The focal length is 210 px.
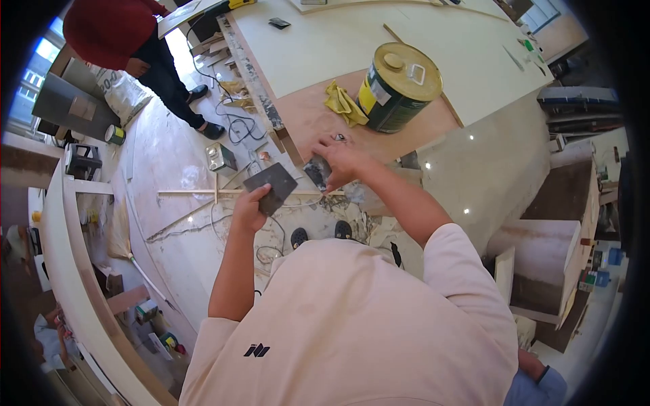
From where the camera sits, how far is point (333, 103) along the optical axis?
526mm

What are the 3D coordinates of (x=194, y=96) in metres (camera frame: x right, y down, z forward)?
(-0.974, -0.862, 1.278)

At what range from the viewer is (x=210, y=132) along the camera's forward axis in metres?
1.29

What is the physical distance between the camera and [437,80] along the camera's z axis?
0.35 metres

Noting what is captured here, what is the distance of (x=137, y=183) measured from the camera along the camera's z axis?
128.3 cm

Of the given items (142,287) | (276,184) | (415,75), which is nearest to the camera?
(415,75)

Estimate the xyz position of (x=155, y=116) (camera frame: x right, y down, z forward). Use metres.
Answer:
(-1.437, -0.789, 1.309)

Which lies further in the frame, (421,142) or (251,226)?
(421,142)

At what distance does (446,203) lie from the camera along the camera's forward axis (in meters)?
1.29

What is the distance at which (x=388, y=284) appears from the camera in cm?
27.9

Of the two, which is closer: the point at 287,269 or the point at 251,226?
the point at 287,269

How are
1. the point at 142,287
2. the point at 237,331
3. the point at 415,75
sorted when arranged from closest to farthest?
the point at 237,331 < the point at 415,75 < the point at 142,287

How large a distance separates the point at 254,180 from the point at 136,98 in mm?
2001

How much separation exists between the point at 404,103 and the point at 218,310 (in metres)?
0.55

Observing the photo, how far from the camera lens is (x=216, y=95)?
1.34 m

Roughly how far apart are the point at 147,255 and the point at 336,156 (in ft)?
6.00

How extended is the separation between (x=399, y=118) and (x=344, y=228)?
3.030 ft

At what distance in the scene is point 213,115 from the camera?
1.31m

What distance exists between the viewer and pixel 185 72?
137.8 centimetres

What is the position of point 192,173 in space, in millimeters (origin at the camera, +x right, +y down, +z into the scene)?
(-882, -220, 1268)

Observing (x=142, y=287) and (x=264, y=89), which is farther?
(x=142, y=287)

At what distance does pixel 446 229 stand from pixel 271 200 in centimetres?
36.4

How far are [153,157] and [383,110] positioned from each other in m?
1.74
